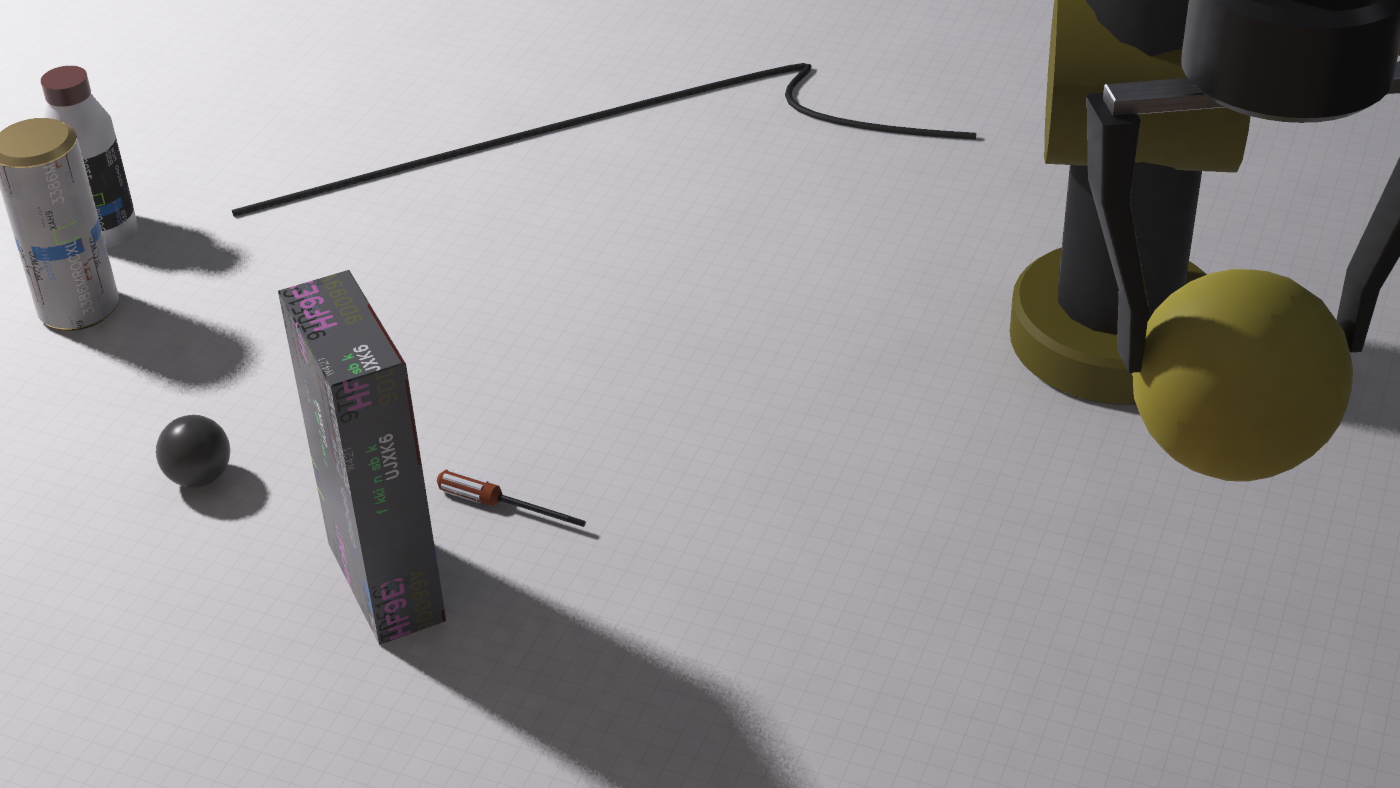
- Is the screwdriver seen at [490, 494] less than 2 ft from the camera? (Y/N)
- N.
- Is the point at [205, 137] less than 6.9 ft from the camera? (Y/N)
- Y.
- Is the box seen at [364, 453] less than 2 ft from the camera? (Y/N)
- N.
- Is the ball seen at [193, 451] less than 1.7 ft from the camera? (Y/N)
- N.
